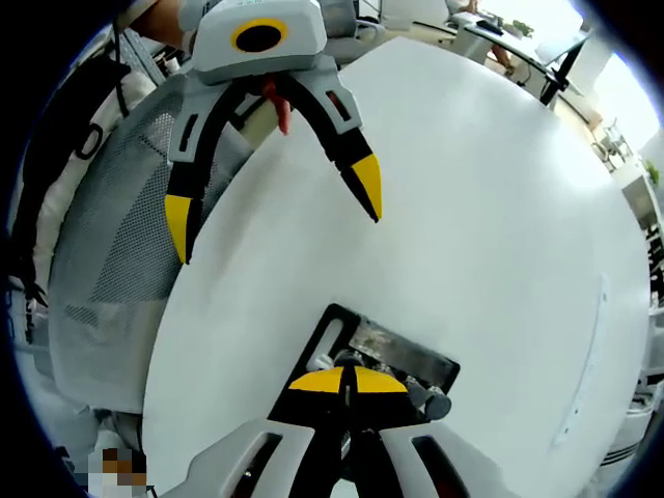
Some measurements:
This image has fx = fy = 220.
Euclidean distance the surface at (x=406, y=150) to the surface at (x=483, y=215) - 4.6 inches
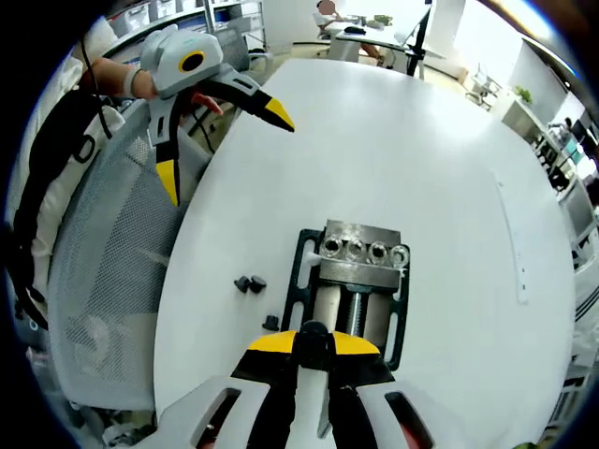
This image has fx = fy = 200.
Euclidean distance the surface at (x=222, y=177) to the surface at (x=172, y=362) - 11.0 inches
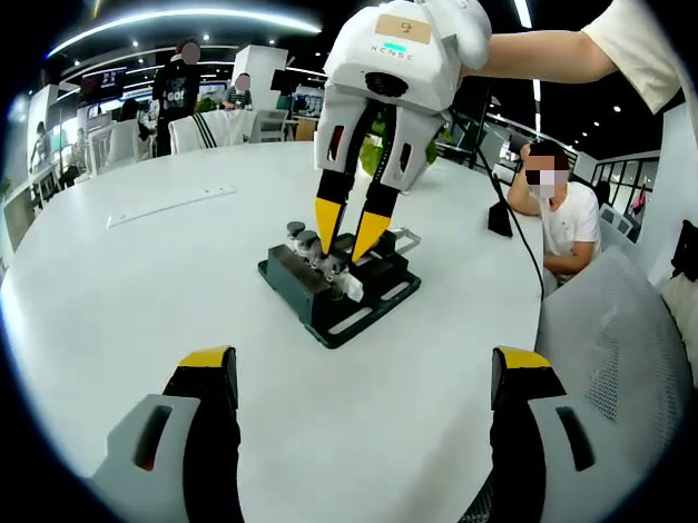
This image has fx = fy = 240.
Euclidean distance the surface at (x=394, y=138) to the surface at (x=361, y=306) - 6.4 inches
